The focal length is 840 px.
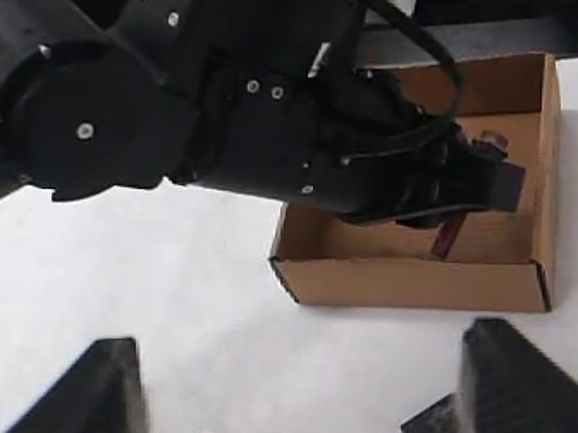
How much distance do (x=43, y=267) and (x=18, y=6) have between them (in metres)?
0.337

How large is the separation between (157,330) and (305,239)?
117 millimetres

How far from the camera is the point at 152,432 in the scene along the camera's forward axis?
510mm

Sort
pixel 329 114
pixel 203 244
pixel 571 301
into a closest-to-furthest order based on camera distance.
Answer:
1. pixel 329 114
2. pixel 571 301
3. pixel 203 244

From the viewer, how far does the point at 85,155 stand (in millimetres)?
325

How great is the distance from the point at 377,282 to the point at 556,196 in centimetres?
12.2

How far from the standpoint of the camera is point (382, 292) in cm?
49.5

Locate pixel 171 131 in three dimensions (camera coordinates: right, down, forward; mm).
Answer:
(-47, -34, 337)

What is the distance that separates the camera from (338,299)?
0.513m

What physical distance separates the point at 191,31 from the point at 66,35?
4.6cm

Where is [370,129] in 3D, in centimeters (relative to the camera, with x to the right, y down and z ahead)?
(3.8, -4.0, 38.6)

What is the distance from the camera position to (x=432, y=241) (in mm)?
526

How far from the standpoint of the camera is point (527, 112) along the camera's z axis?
562 mm

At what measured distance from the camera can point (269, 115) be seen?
0.352 meters

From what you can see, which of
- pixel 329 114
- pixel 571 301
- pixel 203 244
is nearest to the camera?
pixel 329 114

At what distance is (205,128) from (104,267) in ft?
0.954

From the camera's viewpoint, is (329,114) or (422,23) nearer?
(329,114)

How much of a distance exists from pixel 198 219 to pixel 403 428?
0.740 feet

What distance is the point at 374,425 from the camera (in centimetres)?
46.6

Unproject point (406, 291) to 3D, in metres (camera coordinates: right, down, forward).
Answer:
(0.067, 0.043, 0.486)

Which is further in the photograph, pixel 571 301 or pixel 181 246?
pixel 181 246

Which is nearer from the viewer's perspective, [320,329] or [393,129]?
[393,129]

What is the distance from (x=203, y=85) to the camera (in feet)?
1.097
